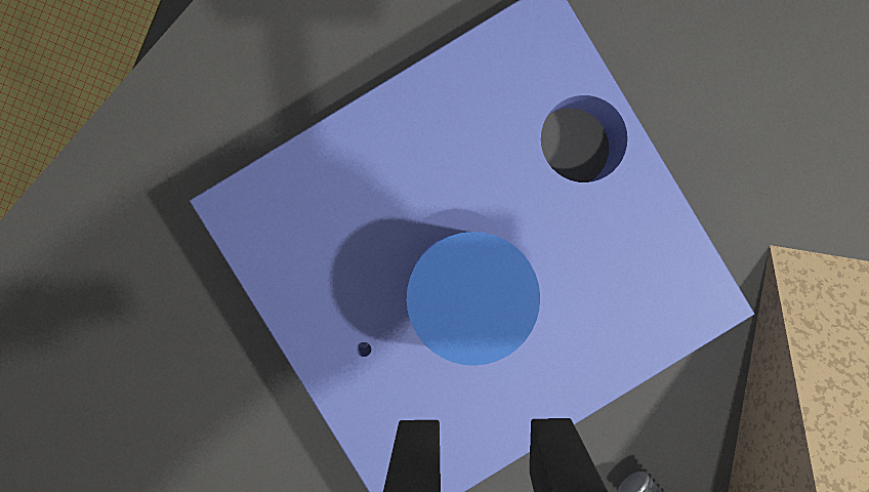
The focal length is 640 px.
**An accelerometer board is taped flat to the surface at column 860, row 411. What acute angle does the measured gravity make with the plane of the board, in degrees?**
~57°

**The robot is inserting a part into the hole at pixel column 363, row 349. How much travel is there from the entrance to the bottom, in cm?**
~0.8cm

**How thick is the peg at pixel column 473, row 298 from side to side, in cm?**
~4.6cm

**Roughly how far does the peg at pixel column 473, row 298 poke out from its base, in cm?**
~2.9cm

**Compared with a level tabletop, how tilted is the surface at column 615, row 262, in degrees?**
~0°

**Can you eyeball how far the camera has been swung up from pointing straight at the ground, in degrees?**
~1°

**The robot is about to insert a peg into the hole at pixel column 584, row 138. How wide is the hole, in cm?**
~3.4cm

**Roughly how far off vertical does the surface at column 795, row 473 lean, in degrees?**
~0°

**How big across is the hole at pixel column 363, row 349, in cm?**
~0.6cm

